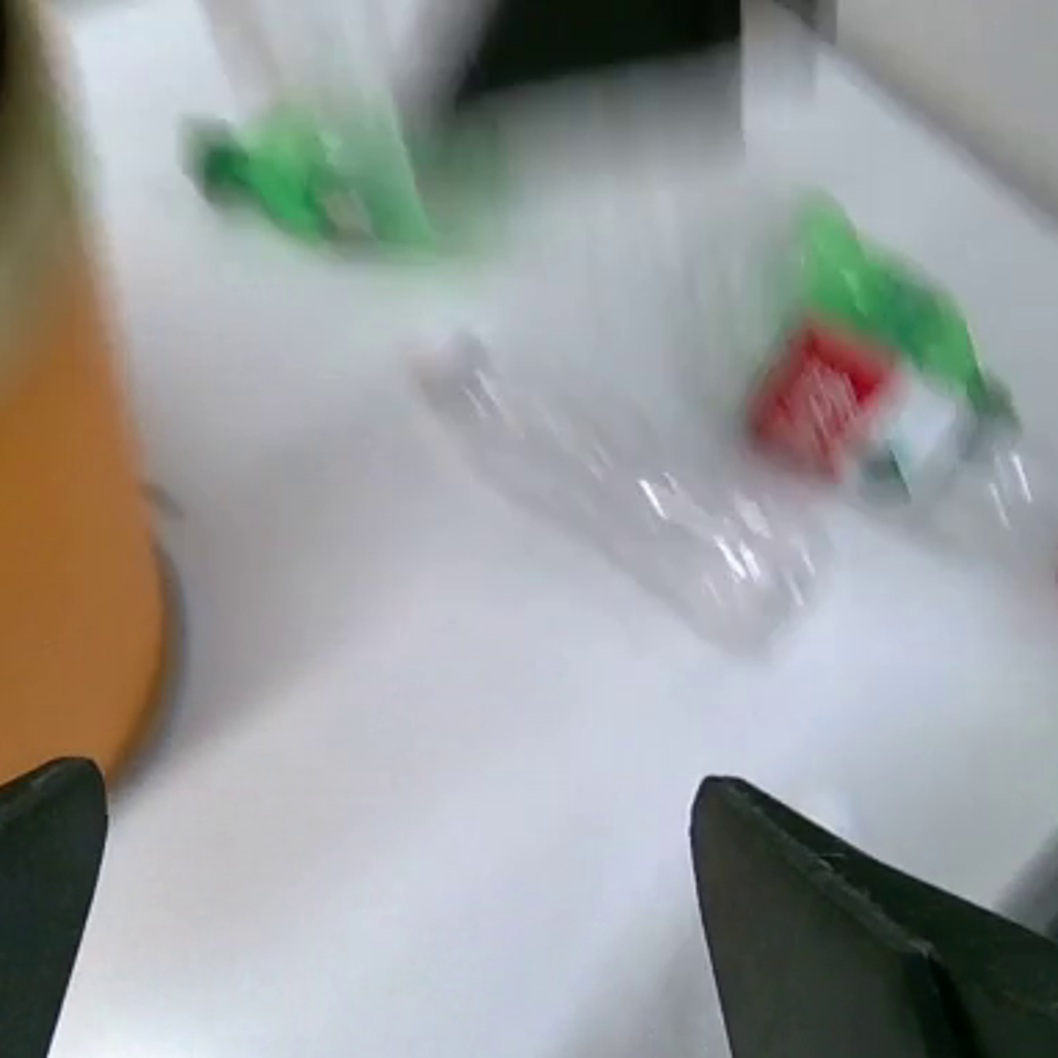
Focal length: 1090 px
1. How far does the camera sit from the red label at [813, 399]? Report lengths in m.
I'd say 0.503 m.
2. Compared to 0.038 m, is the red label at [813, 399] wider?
yes
